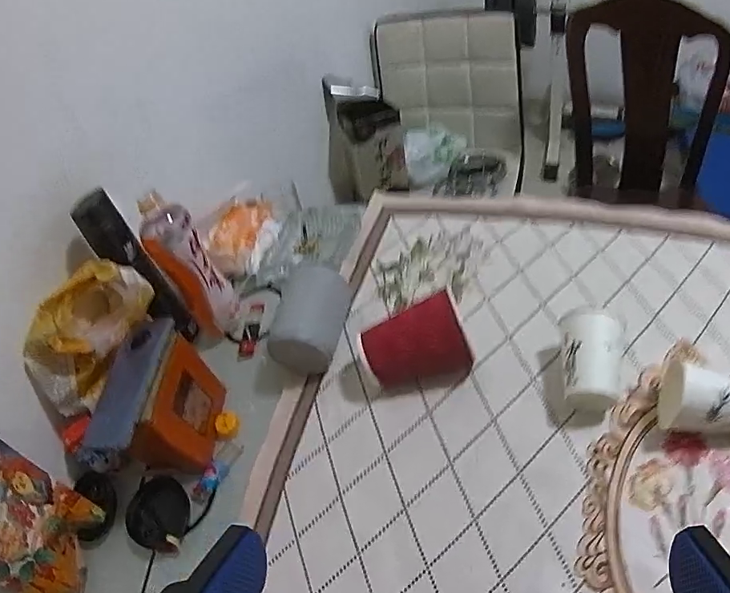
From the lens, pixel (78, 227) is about 53.0 cm away.
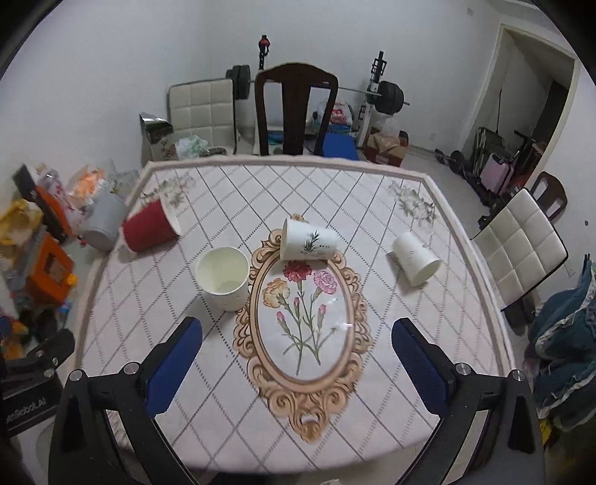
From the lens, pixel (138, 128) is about 78.7 cm away.
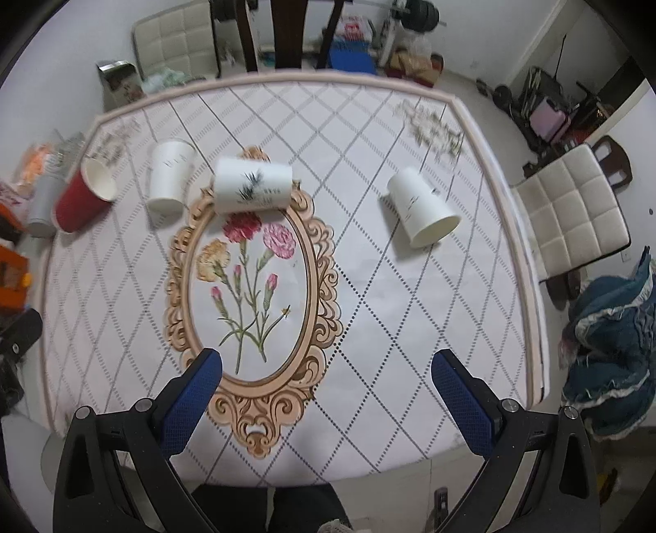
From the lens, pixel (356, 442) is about 25.5 cm away.
